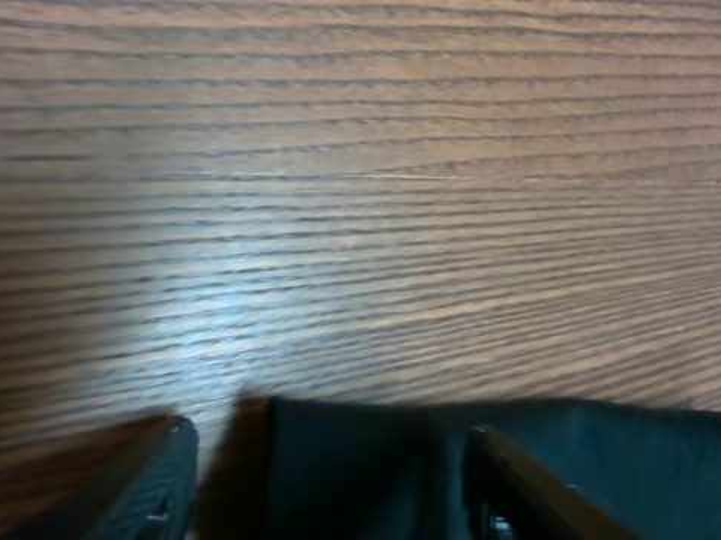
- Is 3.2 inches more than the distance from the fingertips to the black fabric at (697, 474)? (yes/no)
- No.
